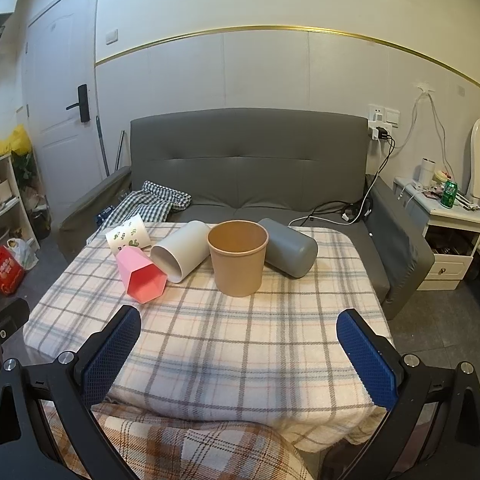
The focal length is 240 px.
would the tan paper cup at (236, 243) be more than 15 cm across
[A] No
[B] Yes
[A] No
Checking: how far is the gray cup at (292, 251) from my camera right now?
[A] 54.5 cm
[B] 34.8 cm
[B] 34.8 cm
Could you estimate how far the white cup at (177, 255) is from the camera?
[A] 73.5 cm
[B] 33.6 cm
[B] 33.6 cm
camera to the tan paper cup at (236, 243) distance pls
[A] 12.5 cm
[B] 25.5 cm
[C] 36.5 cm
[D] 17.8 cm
[C] 36.5 cm
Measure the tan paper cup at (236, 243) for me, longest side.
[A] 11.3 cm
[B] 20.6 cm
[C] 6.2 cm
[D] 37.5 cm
[A] 11.3 cm
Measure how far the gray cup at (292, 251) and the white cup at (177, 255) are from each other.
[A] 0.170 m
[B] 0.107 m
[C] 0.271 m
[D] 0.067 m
[A] 0.170 m
